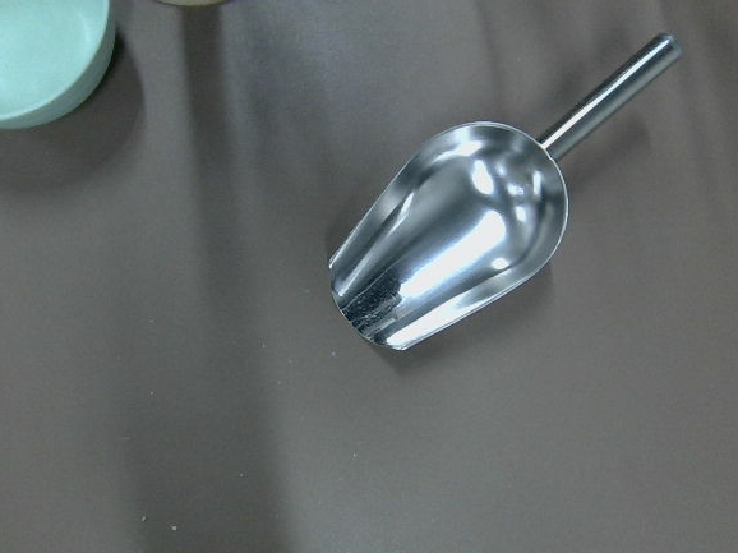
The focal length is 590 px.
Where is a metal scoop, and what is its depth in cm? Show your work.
Pixel: (455, 236)
Endpoints: (358, 330), (630, 58)
Size in the image = √((630 − 358)² + (330 − 58)²) = 385 px
Real size ≈ 21.8 cm
Depth = focal length × real size / size in the image = 590 × 21.8 / 385 = 33.4 cm
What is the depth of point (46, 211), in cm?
37.2
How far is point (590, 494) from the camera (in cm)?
35.6
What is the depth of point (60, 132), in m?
0.376
